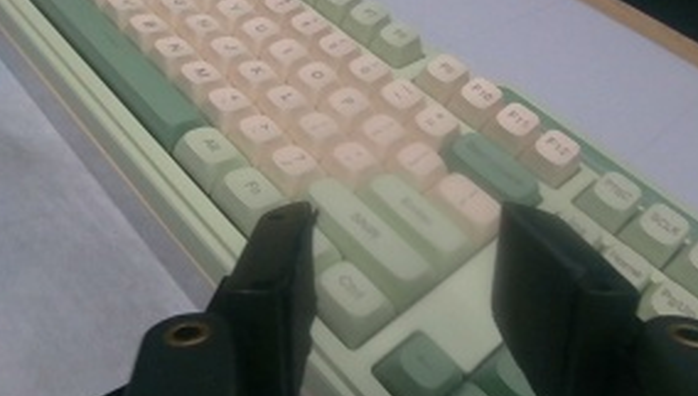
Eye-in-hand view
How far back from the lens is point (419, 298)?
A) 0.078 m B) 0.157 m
B
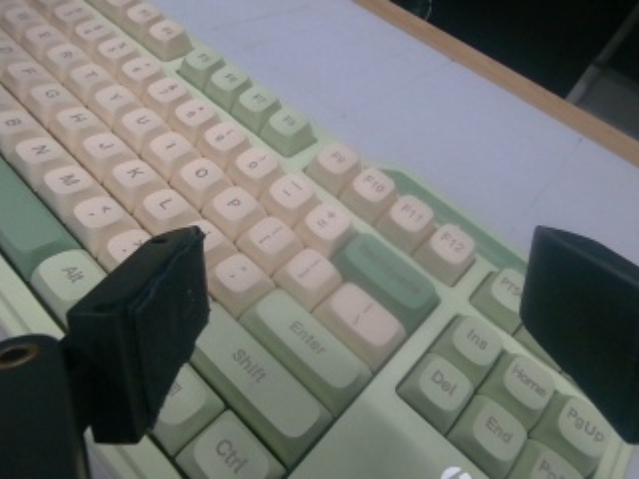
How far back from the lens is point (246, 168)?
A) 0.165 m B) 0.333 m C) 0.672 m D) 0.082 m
A
